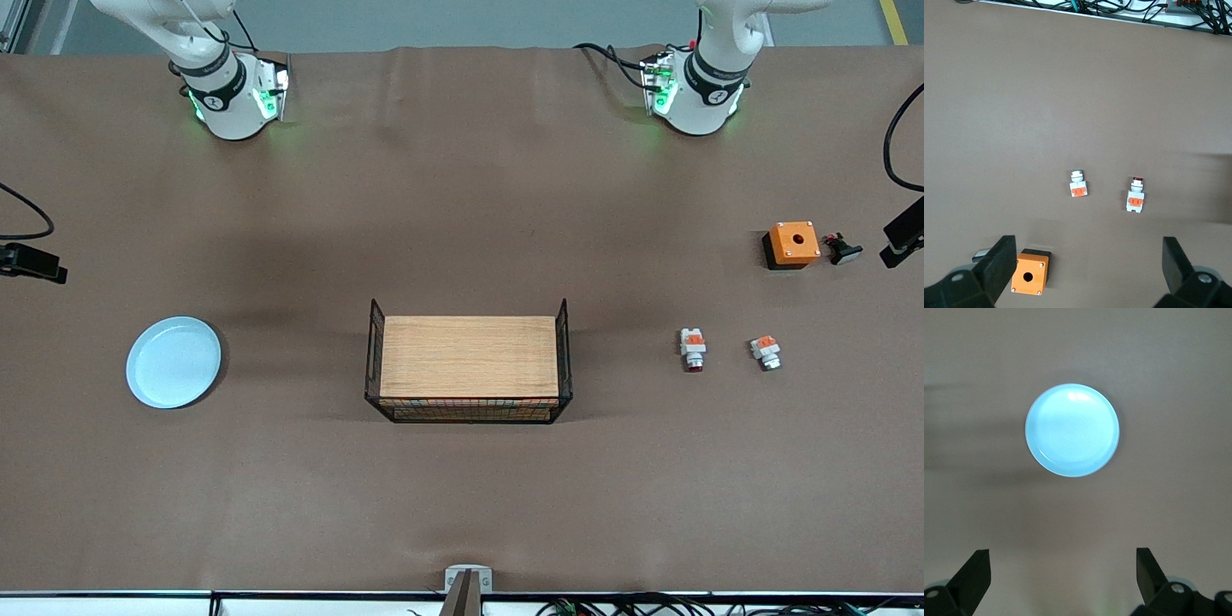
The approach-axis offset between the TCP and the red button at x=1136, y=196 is 416 mm.
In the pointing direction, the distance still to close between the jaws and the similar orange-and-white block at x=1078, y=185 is 424 mm.
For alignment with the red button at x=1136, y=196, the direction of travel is right.
